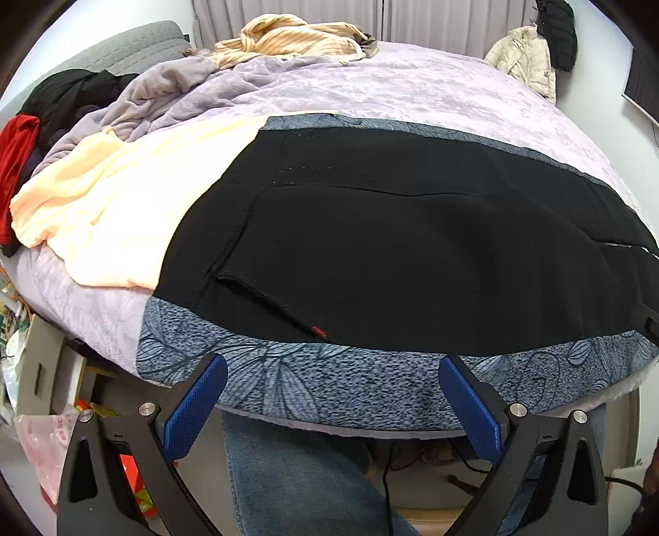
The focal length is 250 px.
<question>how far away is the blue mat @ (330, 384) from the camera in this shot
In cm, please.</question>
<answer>~13.1 cm.</answer>
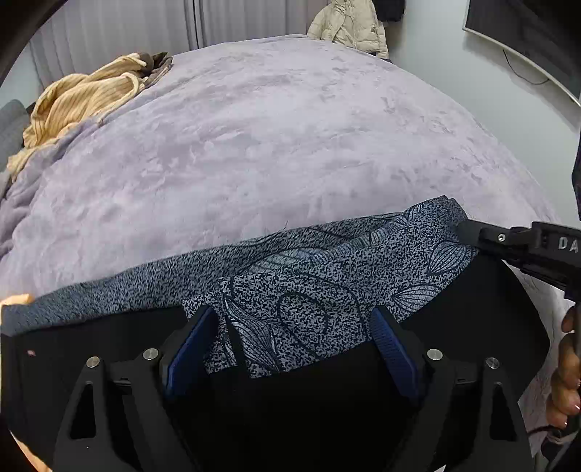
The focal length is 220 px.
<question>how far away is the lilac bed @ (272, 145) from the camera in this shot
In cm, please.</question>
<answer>~21.8 cm.</answer>
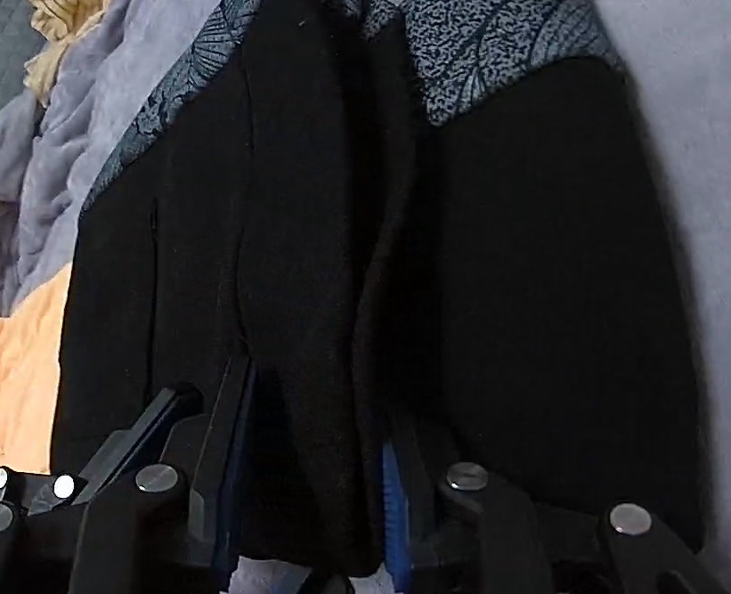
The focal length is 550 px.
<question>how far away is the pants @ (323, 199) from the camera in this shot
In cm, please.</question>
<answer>~13.6 cm.</answer>
